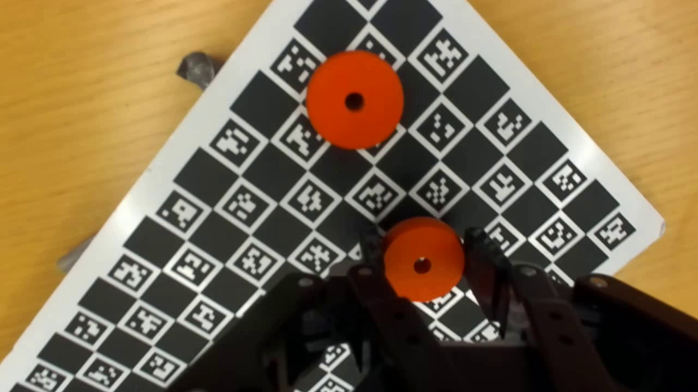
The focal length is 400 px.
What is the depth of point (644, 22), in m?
0.166
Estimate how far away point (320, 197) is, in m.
0.173
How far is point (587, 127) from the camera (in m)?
0.181
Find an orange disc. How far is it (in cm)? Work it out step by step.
Position in the image: (338, 100)
Opposite edges: (346, 148), (363, 50)
Span in pixels = sqrt((363 - 346)**2 + (148 - 50)**2) = 99 px
True span ~ 3.6 cm
Depth = focal length * true span / span in pixels = 400 * 3.6 / 99 = 14.5 cm
